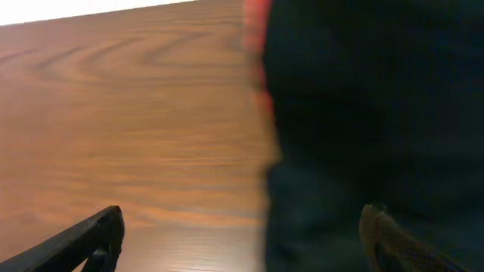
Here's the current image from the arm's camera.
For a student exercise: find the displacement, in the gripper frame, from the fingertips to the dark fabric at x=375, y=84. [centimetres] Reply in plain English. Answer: Measured from the fingertips in the gripper frame, the dark fabric at x=375, y=84 lies 15.8 cm right, 0.6 cm up and 21.5 cm forward.
